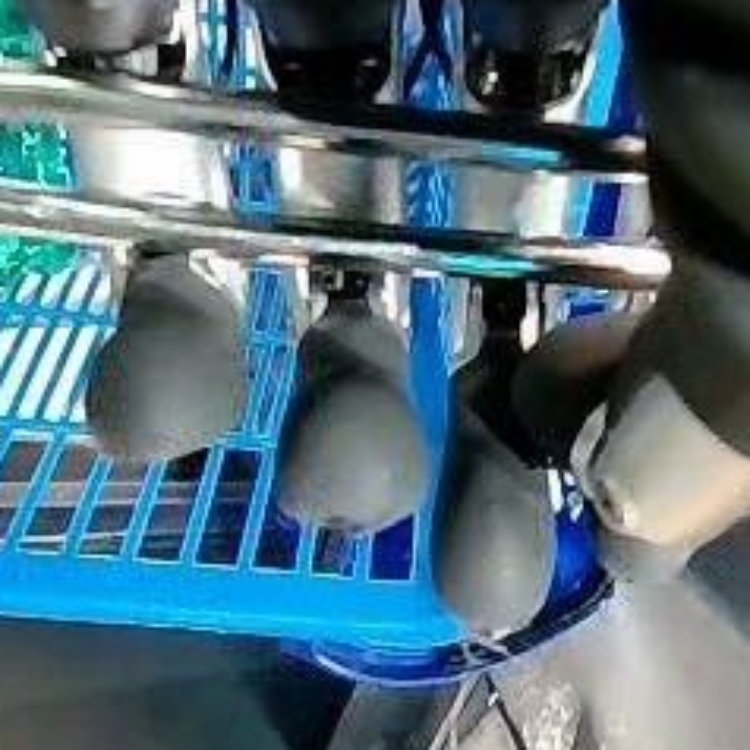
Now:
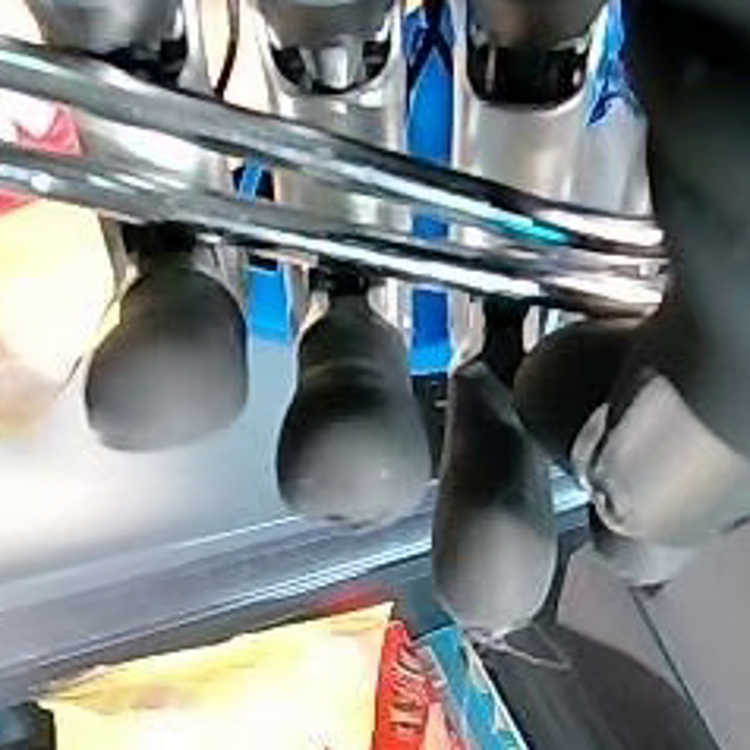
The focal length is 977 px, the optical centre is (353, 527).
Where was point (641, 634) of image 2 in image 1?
out of view
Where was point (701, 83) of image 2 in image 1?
on the gripper
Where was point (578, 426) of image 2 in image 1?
on the gripper
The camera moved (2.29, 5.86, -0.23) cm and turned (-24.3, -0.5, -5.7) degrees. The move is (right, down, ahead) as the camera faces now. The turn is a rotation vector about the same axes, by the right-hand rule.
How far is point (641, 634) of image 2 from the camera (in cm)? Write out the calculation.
Match in image 1: out of view, so can't triangulate
Depth by eye ~ 84.0 cm
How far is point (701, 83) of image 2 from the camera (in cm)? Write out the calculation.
Match in image 1: it moves with the camera, so can't triangulate
Depth by eye ~ 6.1 cm
